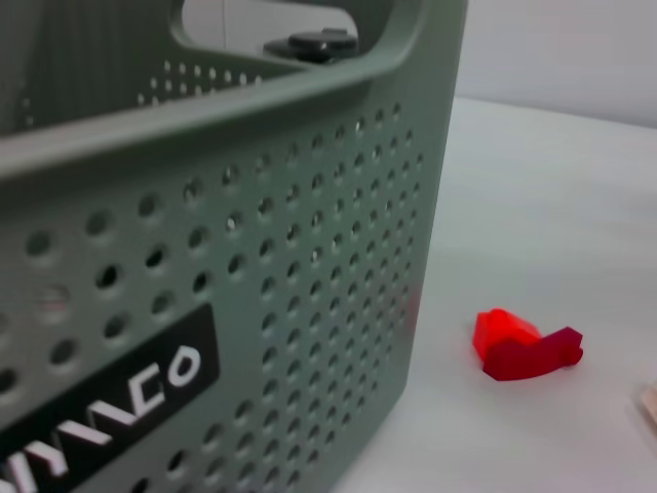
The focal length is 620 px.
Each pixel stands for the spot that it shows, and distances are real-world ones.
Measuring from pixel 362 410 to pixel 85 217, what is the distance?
147 mm

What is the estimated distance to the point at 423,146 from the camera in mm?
203

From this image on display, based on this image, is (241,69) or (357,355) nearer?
(357,355)

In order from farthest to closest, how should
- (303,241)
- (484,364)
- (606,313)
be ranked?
1. (606,313)
2. (484,364)
3. (303,241)

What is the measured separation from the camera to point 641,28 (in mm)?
669

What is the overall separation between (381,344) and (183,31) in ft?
0.662

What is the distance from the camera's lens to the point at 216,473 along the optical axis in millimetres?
153

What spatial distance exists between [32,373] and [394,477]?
171 millimetres

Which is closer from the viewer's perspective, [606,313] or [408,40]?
[408,40]

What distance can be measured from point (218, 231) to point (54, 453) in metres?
0.050

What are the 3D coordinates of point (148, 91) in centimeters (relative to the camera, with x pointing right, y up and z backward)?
(-9.4, 8.6, -34.1)

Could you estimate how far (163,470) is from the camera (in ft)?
0.444

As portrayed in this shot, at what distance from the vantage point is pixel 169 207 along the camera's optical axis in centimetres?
11.5

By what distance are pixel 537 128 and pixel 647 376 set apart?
423mm

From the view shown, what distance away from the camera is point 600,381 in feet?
0.972

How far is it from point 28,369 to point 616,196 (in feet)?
1.629

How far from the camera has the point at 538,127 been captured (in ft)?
2.214

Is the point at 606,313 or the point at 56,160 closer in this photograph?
the point at 56,160

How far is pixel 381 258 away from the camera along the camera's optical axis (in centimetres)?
20.0

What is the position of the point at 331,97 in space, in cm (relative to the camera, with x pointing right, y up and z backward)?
(0.2, 3.6, -14.6)

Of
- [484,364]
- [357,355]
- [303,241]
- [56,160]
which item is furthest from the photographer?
[484,364]

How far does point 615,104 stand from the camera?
71.1 cm

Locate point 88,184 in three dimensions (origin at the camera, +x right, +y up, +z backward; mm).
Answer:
(-36, 10, -98)
